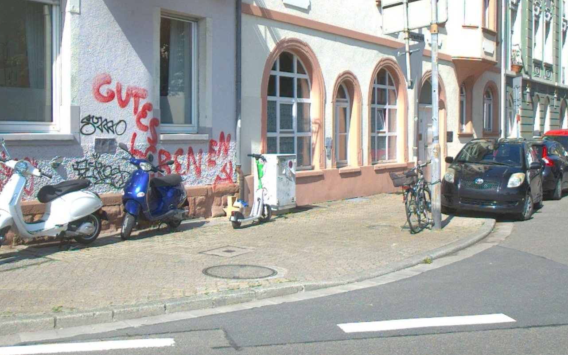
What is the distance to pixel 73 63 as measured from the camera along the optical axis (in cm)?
1031

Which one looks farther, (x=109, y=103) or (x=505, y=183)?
(x=505, y=183)

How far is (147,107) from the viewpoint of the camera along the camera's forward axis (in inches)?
458

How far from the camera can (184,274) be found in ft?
26.8

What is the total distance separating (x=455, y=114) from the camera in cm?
2374

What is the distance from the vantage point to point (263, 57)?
14.3 meters

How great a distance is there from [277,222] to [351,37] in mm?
6477

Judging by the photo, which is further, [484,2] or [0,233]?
[484,2]

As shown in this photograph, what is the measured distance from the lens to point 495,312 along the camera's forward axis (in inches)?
261

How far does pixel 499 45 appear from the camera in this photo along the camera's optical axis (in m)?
27.8

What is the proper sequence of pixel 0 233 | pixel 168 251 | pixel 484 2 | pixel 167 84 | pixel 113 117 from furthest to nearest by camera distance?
pixel 484 2
pixel 167 84
pixel 113 117
pixel 168 251
pixel 0 233

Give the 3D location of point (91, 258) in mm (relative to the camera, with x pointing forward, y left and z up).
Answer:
(8842, 2381, -953)

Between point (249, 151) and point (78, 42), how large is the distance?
4.60m

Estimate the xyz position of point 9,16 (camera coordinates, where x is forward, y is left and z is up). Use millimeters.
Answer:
(11727, 4569, 2558)

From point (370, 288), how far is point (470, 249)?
328 centimetres

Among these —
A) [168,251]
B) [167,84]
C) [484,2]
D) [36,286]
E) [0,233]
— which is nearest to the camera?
[36,286]

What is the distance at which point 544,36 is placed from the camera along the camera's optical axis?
33793mm

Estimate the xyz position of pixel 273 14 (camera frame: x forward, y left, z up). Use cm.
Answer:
(1447, 23, 316)

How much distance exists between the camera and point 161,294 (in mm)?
7111

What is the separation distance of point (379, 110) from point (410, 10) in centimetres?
732

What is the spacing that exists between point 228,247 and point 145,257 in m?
1.39

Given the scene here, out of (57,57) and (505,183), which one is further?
(505,183)

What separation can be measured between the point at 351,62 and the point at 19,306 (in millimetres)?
12271
